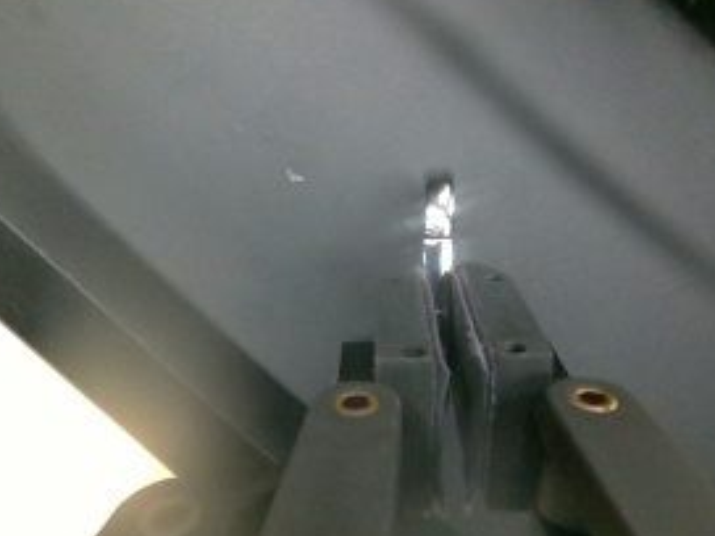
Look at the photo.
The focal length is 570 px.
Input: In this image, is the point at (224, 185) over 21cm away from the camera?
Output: No
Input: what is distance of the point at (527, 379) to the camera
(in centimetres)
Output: 7.7cm
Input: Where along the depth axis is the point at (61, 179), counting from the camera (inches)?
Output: 5.5in
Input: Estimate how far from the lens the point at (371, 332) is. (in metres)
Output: 0.140m
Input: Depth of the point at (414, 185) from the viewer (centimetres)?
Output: 13.6cm
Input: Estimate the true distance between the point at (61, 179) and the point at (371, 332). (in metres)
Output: 0.083m
